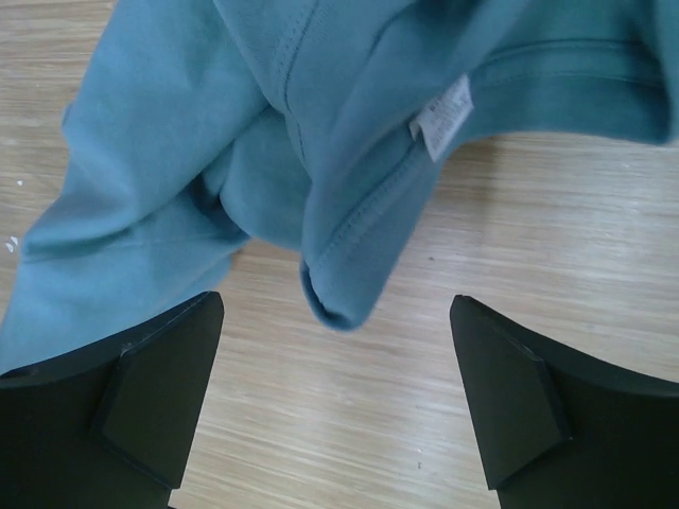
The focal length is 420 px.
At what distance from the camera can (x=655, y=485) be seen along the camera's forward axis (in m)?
0.06

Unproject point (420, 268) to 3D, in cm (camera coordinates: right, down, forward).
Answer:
(3.9, 0.7, 20.6)

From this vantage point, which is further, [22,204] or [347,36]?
[22,204]

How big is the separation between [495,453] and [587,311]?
0.367 ft

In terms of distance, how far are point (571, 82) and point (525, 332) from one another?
10.0cm

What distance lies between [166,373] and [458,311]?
94mm

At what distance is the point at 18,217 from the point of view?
285 mm

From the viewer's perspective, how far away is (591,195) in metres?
0.17

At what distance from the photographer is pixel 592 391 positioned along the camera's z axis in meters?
0.07

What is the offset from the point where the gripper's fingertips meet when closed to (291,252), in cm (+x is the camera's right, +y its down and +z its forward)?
(-2.4, -1.9, 7.6)

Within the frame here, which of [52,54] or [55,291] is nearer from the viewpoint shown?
[55,291]

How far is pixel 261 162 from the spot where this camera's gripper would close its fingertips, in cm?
7.2

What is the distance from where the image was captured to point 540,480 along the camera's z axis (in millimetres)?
84

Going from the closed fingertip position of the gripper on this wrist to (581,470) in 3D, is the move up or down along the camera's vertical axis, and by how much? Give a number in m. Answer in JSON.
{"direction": "down", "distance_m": 0.019}

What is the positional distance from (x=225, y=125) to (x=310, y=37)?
0.05 m

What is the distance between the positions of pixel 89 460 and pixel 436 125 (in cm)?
12.7

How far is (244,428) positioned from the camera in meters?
0.30

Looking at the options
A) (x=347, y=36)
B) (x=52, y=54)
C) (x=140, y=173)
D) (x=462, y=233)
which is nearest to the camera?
(x=347, y=36)

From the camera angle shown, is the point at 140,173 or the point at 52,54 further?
the point at 52,54

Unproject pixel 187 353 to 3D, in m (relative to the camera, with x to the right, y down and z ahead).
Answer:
(-0.044, 0.028, 0.118)

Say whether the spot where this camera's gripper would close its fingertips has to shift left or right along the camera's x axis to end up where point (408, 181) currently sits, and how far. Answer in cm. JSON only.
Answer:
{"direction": "right", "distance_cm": 2.6}

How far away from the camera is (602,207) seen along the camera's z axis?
0.17m

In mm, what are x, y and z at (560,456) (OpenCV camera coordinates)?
(40, 37, 76)

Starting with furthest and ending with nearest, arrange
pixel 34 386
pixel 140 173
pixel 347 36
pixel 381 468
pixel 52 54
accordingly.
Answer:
pixel 381 468 > pixel 52 54 > pixel 140 173 > pixel 347 36 > pixel 34 386

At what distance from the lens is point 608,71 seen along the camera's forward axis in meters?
0.14

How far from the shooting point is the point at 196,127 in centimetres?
15.9

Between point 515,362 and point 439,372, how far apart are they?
140 millimetres
